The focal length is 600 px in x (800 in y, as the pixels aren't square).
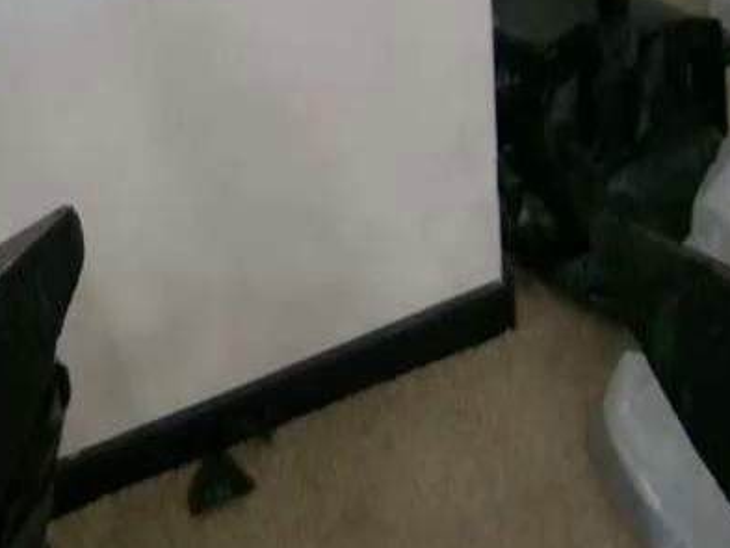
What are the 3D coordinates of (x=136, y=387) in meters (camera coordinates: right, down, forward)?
(-0.225, 0.084, 0.573)

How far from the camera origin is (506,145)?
746 mm

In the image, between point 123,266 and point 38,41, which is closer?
point 38,41

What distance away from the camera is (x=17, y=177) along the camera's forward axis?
458 mm

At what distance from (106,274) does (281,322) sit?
172 millimetres

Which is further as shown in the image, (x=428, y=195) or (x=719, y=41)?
(x=719, y=41)

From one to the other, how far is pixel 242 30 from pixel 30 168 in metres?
0.195

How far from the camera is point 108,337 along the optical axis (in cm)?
54.3

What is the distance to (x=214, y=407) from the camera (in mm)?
606

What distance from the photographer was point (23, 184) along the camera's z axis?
46.2 centimetres

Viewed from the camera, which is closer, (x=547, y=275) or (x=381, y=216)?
(x=381, y=216)

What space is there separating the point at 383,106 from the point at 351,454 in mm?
253

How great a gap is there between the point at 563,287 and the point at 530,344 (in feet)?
0.222

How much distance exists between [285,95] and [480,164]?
0.201m

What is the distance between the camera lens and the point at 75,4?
423mm

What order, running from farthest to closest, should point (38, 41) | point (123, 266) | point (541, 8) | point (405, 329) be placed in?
point (541, 8) → point (405, 329) → point (123, 266) → point (38, 41)

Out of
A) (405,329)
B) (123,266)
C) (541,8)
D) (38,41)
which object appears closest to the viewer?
(38,41)

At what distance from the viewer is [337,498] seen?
0.579m

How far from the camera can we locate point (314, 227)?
22.31 inches

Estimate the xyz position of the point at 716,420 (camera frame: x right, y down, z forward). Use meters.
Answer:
(0.052, 0.016, 0.101)

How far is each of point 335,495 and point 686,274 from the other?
0.506m

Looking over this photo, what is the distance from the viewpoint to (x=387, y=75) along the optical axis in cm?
53.0

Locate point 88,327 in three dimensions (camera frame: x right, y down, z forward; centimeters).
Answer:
(-25.7, 3.8, 53.2)
